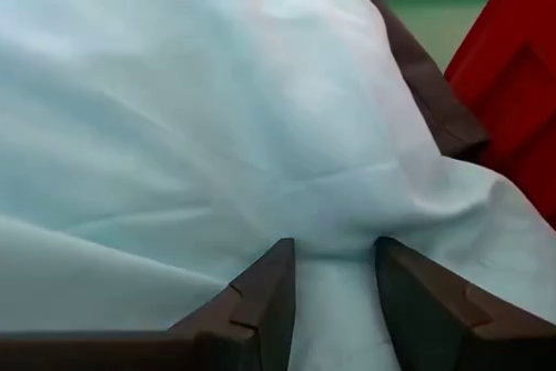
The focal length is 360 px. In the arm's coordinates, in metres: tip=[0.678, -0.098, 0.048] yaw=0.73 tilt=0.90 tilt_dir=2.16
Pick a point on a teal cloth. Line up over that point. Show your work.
Teal cloth: at (332, 227)
Spot straight below the gripper: (331, 268)
Gap right in the image ≈ -0.001 m
Gap up in the image ≈ 0.011 m
Image right, in the arm's axes = (cos(yaw), sin(yaw)) = (cos(0.73), sin(0.73)) = (0.745, 0.667)
Image up, in the arm's axes = (-sin(yaw), cos(yaw)) = (-0.667, 0.745)
Move = gap right * image right + gap up * image up = -0.001 * (0.745, 0.667) + 0.011 * (-0.667, 0.745) = (-0.008, 0.008) m
New position = tip + move = (0.678, -0.098) + (-0.008, 0.008) = (0.670, -0.090) m
Distance to move = sqrt((-0.008)^2 + 0.008^2) = 0.011 m
Lined up before the move (within 0.02 m)? 0.011 < 0.02, so yes
